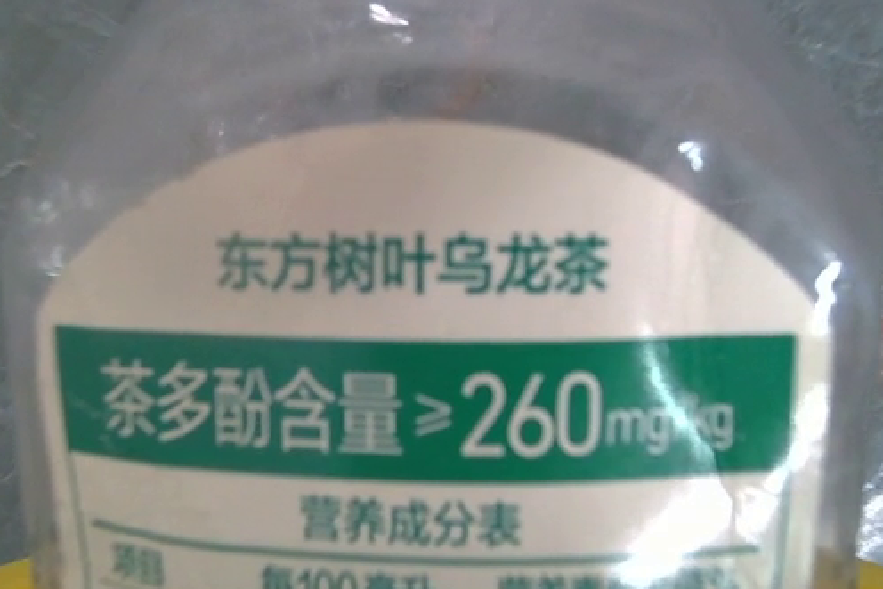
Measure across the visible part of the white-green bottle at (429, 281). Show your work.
Actual span ≈ 17.8 cm
Edges: (6, 281), (876, 281)
Span in the image = 876 - 6 = 870 px
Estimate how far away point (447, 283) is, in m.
0.052
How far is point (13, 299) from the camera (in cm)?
14.3
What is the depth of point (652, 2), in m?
0.137
